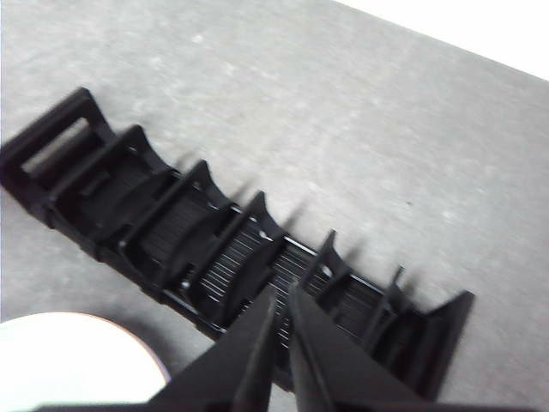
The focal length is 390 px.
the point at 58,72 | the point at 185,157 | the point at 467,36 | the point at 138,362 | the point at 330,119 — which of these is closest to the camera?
the point at 138,362

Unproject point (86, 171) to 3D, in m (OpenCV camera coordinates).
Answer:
(-0.170, -0.029, 0.339)

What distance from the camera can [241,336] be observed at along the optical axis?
0.088 meters

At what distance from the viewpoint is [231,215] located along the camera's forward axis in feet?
1.209

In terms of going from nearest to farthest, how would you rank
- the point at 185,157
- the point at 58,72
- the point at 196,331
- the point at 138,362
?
1. the point at 138,362
2. the point at 196,331
3. the point at 185,157
4. the point at 58,72

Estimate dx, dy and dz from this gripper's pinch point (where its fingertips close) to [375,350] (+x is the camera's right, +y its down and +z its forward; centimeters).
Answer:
(7.5, 8.8, 19.0)

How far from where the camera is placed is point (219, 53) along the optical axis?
535mm

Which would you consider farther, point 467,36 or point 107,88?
point 467,36

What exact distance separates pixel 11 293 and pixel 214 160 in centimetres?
23.0

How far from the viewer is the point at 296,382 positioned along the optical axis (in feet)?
0.375

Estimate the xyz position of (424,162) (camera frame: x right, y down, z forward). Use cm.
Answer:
(16.2, -4.8, 44.0)

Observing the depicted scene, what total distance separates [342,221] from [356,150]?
0.099m

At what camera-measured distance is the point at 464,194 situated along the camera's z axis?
41.7cm

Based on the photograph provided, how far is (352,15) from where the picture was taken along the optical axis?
0.591m

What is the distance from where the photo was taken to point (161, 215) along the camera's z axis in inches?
13.57

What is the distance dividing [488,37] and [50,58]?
0.590m

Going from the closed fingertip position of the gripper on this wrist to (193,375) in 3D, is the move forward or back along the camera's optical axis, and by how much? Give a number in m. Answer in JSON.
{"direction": "back", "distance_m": 0.049}

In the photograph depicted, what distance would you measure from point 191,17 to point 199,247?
15.68 inches

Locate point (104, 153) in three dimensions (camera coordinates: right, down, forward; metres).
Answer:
(-0.158, -0.046, 0.348)

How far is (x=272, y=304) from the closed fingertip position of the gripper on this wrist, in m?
0.018

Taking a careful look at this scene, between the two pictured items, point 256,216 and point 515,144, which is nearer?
point 256,216

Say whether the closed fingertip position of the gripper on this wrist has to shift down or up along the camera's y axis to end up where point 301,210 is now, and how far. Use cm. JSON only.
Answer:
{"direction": "up", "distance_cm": 2.3}

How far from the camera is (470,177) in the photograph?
0.430m

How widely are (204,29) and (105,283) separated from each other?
0.389 meters

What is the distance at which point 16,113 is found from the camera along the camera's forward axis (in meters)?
0.466

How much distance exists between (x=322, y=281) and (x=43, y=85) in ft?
1.412

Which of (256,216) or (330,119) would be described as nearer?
(256,216)
